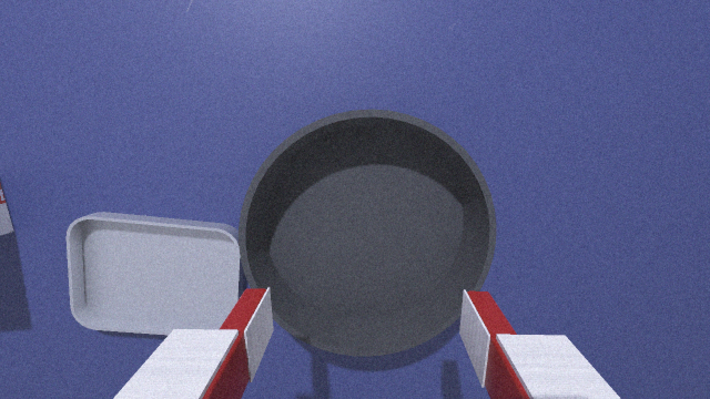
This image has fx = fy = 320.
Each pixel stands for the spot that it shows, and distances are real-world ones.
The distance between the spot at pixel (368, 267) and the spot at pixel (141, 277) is 0.13 m.
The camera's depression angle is 78 deg.
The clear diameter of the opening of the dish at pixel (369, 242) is 0.12 m.
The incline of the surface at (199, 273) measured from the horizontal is 0 deg.
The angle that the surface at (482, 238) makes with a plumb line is 7 deg.
